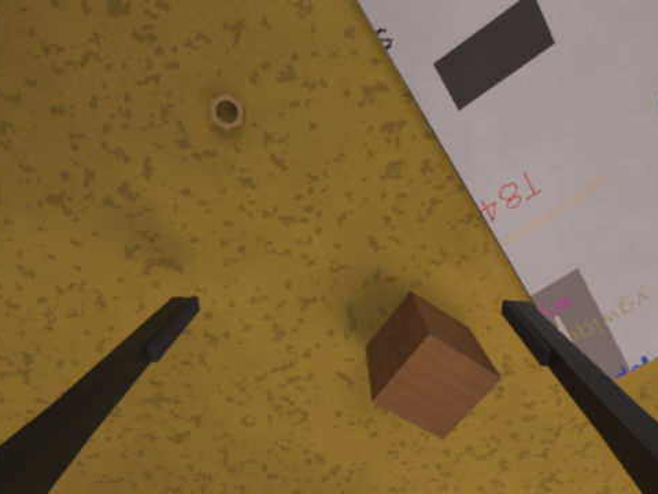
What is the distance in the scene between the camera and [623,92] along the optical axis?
113 millimetres

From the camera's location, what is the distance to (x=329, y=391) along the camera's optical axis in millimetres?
157

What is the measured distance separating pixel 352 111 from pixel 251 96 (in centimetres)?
3.3

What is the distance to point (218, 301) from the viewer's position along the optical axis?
0.471 ft

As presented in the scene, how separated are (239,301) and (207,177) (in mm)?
48

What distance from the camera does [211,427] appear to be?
16.4cm

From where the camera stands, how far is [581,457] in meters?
0.168

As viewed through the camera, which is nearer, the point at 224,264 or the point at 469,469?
the point at 224,264

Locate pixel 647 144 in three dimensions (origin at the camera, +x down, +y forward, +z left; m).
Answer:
(-0.036, 0.118, -0.111)

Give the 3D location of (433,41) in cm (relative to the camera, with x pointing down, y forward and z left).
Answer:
(-6.4, 11.0, -3.3)

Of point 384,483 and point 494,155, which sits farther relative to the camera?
point 384,483

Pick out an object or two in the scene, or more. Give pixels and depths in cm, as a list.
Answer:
- nut (217, 111): 11.8 cm
- cube (428, 367): 11.5 cm

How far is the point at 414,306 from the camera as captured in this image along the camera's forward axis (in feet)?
0.426

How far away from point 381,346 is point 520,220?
6.9 centimetres

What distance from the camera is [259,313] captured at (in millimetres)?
145

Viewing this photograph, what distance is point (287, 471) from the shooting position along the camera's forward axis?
172 millimetres

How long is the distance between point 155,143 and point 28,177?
4.5 cm
